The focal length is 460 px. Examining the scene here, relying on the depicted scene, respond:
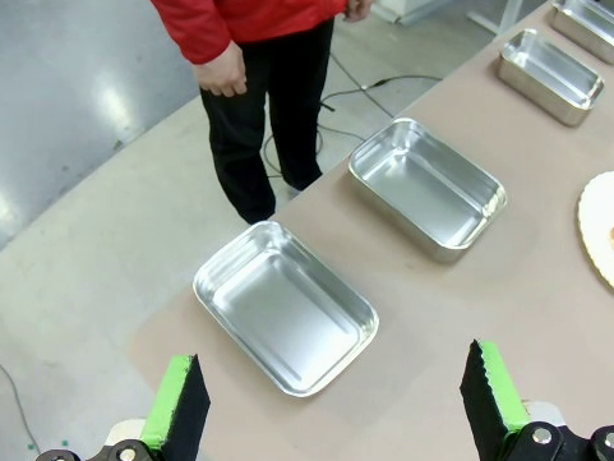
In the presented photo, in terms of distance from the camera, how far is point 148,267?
1540 mm

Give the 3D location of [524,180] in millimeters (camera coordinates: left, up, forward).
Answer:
(-313, 73, 617)

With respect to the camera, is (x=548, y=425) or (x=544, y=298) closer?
(x=548, y=425)

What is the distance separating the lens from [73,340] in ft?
4.618

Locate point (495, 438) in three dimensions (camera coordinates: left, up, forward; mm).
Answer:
(-46, -51, 99)

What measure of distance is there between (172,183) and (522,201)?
1379 millimetres

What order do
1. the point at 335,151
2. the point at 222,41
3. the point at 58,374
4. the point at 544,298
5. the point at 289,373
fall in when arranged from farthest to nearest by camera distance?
1. the point at 335,151
2. the point at 58,374
3. the point at 222,41
4. the point at 544,298
5. the point at 289,373

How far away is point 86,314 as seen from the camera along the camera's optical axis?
145.3 centimetres

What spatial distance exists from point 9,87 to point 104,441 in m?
1.908

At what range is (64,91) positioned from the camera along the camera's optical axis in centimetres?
199.9

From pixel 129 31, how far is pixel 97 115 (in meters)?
0.634

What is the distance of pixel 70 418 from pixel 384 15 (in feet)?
7.368

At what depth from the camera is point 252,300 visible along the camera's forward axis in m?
0.533

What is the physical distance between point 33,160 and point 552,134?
196.2 centimetres

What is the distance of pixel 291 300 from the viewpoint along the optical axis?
0.535 metres

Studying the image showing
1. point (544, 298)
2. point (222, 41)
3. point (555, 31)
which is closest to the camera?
point (544, 298)

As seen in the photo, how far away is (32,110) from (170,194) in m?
0.990

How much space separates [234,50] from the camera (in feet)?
2.334

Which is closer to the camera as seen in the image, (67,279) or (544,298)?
(544,298)

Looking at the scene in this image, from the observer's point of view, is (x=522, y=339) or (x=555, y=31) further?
(x=555, y=31)

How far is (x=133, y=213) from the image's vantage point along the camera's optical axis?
5.396 ft

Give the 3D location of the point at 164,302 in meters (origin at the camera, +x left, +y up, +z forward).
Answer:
(0.475, -0.237, 1.478)

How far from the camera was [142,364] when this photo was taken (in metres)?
0.497
